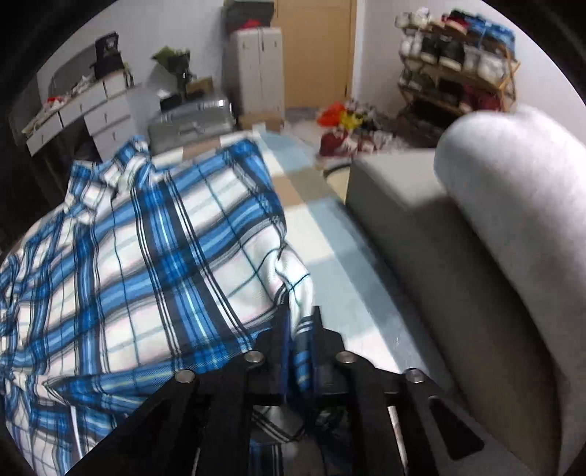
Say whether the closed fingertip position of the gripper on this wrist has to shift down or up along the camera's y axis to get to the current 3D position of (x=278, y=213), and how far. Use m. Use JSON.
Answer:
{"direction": "up", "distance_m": 0.067}

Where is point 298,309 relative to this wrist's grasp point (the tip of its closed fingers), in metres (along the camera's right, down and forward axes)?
(0.000, -0.008, -0.014)

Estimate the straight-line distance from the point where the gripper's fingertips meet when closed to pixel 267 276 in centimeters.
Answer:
3.0

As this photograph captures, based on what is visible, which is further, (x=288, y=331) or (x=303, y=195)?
(x=303, y=195)

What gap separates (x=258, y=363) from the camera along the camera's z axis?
74 millimetres

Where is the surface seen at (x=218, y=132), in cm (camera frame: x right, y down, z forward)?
(-41.5, -64.4, 101.9)

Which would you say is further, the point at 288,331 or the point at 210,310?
the point at 210,310

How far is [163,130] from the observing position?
2.923ft

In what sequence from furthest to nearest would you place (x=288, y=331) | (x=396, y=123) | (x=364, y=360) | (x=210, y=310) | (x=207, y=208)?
(x=396, y=123) > (x=207, y=208) > (x=210, y=310) > (x=288, y=331) > (x=364, y=360)

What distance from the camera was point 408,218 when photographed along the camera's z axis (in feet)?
0.419

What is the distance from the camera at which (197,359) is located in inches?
4.30

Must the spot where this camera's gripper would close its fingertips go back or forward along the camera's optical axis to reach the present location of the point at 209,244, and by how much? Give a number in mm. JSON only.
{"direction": "forward", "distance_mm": 32}

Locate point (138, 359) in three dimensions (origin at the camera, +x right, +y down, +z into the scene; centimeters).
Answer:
(-10.1, 6.7, 10.7)

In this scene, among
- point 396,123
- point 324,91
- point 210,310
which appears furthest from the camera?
point 324,91

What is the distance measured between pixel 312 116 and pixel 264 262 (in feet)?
5.908

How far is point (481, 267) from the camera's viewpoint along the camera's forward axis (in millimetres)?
94

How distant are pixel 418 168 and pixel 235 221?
14.6cm

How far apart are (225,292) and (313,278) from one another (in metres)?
0.058

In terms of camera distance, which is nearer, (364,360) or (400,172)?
(364,360)

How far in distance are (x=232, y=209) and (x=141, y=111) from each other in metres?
1.615

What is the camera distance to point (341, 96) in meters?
1.650

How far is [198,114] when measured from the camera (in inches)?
35.83

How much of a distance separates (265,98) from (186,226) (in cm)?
134.7

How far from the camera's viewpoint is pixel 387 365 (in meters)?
0.111

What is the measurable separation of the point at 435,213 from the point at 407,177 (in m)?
0.035

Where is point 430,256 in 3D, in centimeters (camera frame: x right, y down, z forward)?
(8.0, 0.1, 12.0)

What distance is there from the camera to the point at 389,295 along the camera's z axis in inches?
5.56
